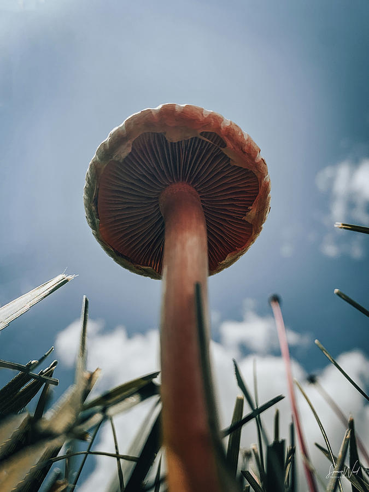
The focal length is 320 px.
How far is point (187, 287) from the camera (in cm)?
9.4
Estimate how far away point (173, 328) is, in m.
0.085
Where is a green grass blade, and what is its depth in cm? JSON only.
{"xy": [258, 417], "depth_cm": 6.4}
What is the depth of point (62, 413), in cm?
4.7
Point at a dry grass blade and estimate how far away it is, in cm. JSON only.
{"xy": [82, 345], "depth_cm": 5.6}
